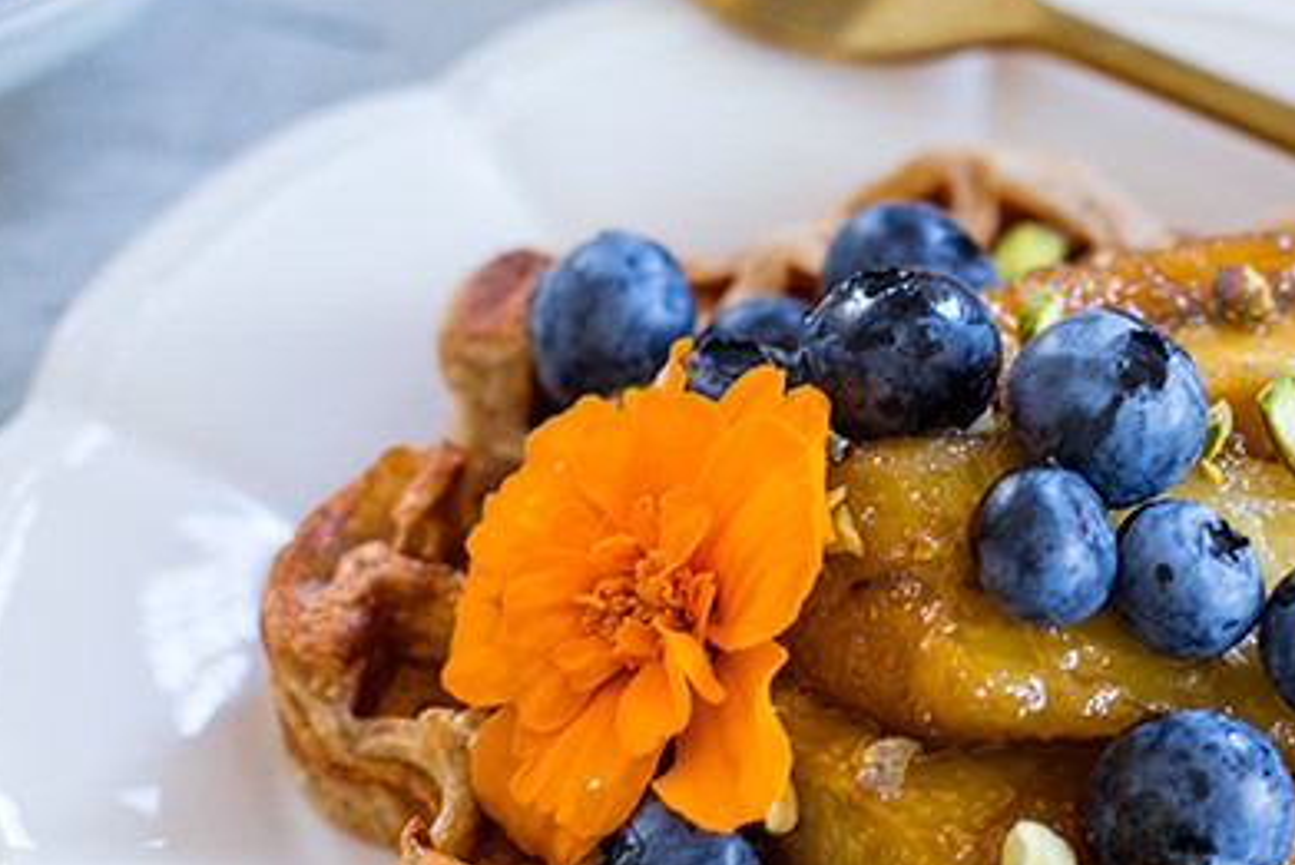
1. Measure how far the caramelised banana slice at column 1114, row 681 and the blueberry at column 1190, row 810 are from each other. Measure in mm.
13 millimetres.
